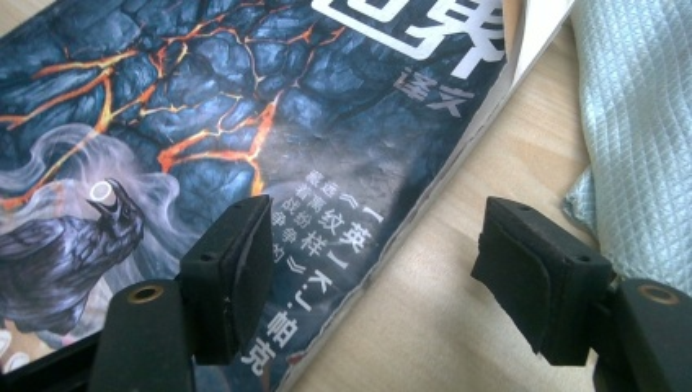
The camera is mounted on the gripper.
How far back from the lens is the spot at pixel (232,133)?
Approximately 124 millimeters
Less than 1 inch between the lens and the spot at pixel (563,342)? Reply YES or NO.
NO
